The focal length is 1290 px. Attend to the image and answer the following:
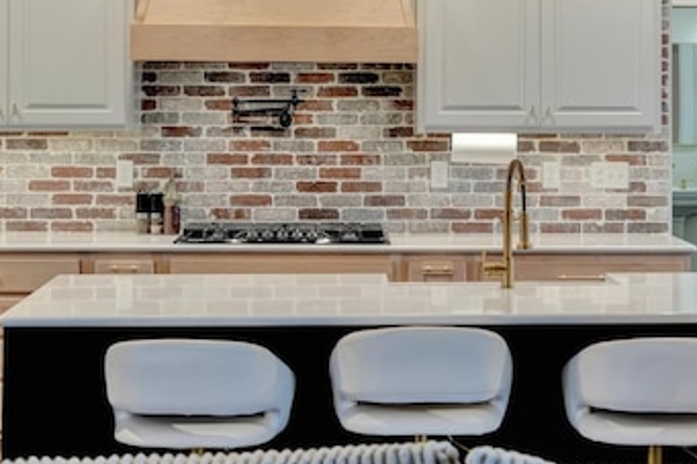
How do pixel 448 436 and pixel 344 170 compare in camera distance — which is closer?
pixel 448 436

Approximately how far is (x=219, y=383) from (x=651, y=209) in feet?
10.0

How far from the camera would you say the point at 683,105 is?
922cm

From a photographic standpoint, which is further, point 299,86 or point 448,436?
point 299,86

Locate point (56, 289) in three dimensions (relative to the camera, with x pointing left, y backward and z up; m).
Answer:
(0.86, -3.87, -0.17)

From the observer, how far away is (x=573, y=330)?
11.8 ft

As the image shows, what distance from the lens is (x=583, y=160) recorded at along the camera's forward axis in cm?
575

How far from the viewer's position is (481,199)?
227 inches

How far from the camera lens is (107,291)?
3.78 metres

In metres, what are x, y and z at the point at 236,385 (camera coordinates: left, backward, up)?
(0.28, -3.22, -0.38)

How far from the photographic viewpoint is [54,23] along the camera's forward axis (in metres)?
5.38

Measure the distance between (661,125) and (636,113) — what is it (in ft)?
0.78

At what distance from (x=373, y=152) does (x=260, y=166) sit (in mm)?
506

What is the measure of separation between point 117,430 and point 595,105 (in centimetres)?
285

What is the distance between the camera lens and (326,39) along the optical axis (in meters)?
5.28

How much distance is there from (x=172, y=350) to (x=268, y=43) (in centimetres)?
233

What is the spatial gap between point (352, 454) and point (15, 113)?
3803 millimetres

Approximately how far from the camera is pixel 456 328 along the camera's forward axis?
328cm

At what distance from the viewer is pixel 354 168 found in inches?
227

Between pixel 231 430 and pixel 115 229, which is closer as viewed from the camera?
pixel 231 430

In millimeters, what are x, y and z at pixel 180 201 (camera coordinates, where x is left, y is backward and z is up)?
(743, -5754, 138)
